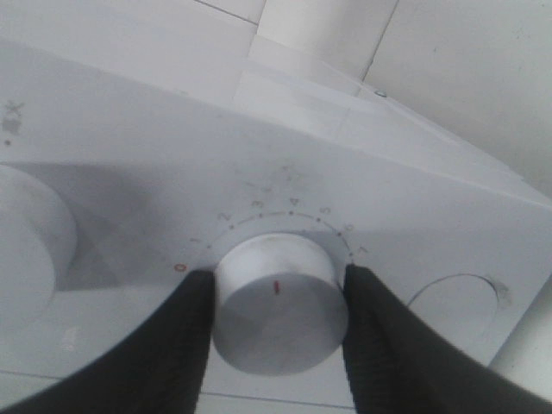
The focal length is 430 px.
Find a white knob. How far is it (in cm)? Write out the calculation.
Position in the image: (21, 241)
Opposite edges: (38, 181), (38, 315)
Size in the image = 315 - 181 = 134 px
Physical size ~ 3.1 cm
Distance = focal length * physical size / size in the image = 430 * 3.1 / 134 = 9.9 cm
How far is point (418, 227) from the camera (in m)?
0.13
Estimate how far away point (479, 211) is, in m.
0.13
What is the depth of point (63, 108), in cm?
9.7
